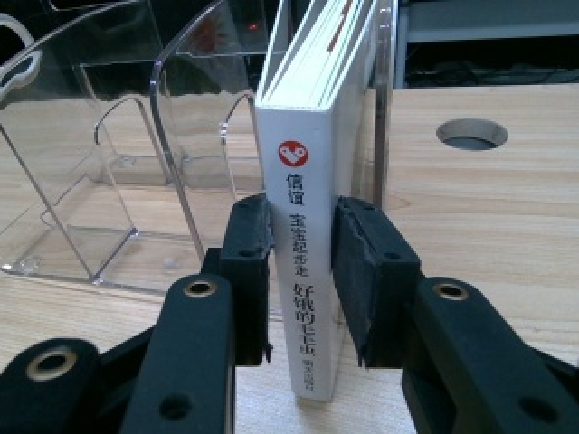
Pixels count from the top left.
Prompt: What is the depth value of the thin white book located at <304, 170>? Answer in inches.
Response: 3.5 inches.

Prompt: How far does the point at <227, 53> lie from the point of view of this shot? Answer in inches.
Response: 7.8 inches.

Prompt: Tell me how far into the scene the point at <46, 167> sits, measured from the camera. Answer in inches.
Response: 7.3 inches.

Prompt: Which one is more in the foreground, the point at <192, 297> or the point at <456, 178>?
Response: The point at <192, 297>.

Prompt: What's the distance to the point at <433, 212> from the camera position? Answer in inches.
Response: 9.7 inches.

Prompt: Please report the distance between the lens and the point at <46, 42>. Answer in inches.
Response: 7.0 inches.

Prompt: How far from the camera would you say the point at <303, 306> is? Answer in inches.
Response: 4.7 inches.

